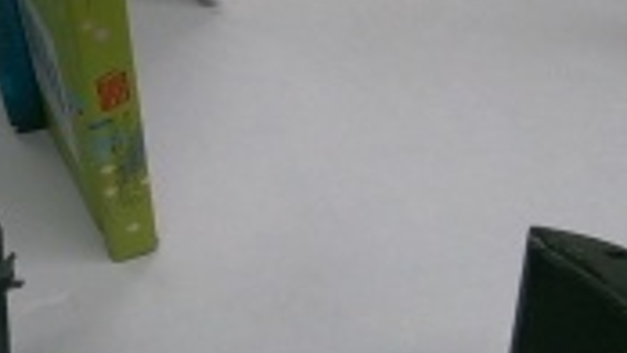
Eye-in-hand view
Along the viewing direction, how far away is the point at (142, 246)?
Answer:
around 15.8 cm
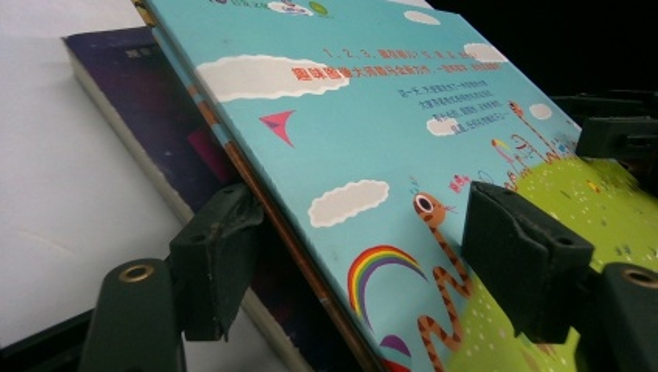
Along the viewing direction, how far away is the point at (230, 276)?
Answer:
around 7.3 cm
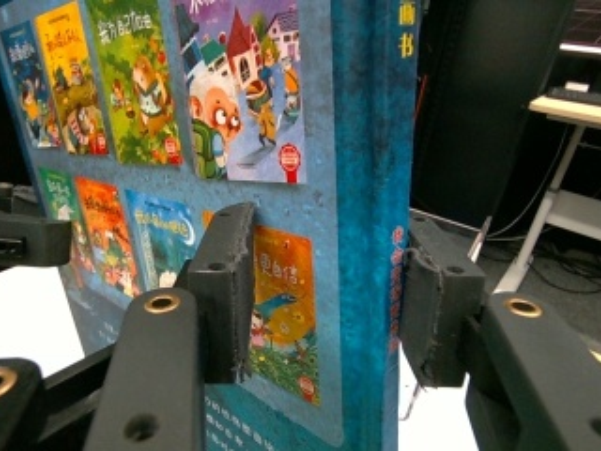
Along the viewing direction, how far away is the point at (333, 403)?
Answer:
around 10.9 cm
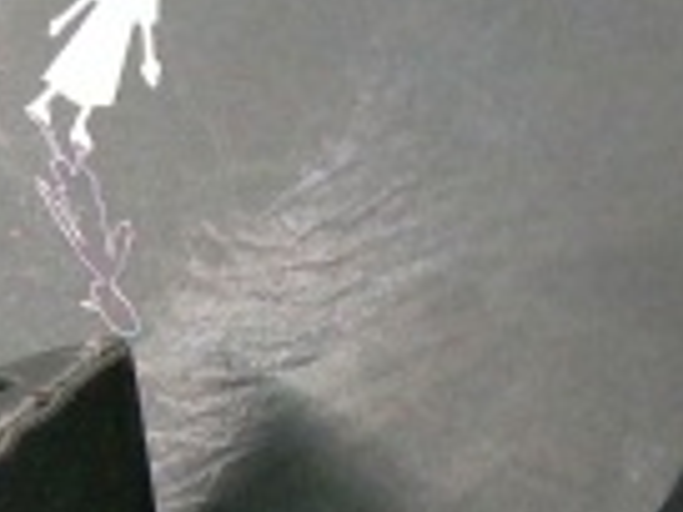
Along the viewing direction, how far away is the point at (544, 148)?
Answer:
around 7.7 cm
